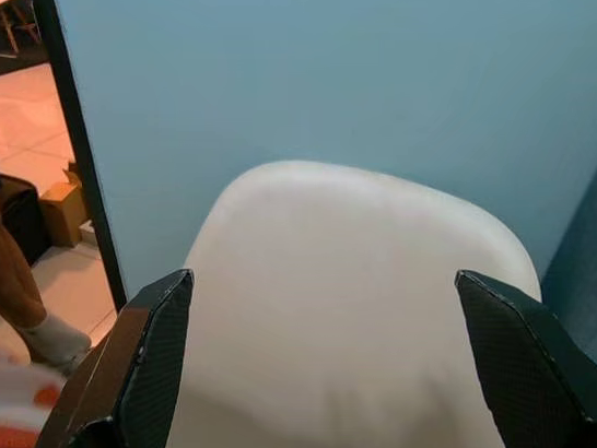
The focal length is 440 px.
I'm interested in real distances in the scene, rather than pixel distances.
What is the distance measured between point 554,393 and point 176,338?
7.1cm

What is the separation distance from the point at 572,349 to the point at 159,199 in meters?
0.421

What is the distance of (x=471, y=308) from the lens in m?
0.109

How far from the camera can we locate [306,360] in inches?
13.73

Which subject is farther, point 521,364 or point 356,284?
point 356,284

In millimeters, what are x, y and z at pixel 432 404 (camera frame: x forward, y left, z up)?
(297, -89, -121)

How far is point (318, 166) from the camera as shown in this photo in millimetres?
333

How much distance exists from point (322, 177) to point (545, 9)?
0.170 m

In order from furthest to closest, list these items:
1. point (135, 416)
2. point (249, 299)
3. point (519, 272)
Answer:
1. point (249, 299)
2. point (519, 272)
3. point (135, 416)

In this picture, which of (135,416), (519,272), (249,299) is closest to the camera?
(135,416)

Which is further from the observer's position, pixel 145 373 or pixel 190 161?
pixel 190 161

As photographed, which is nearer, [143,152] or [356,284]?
[356,284]

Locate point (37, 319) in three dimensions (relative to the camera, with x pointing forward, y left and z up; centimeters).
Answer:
(100.6, 60.5, -22.2)

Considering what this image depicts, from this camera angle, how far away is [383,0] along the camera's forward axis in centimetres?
28.8

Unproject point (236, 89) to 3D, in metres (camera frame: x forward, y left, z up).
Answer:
(0.352, 0.049, 0.108)

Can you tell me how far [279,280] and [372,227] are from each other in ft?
0.289

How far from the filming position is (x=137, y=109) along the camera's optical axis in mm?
411

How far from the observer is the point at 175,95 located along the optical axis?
1.255 feet

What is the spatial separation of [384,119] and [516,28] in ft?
0.321

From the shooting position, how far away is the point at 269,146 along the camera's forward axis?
366 mm

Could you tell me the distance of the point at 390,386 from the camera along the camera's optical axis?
1.033ft

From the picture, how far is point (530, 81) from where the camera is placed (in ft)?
0.939

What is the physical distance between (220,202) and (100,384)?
0.990ft
